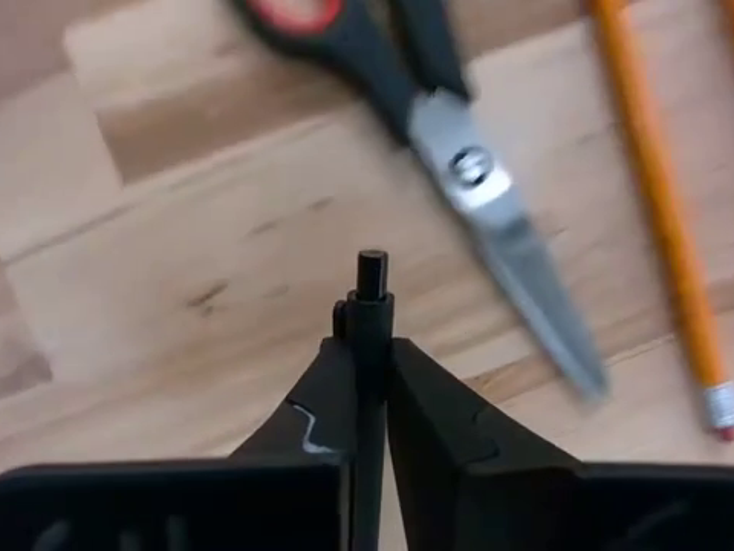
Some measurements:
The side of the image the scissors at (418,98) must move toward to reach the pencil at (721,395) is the right.
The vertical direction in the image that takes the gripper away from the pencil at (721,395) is up.
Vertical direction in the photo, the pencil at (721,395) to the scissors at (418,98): up.
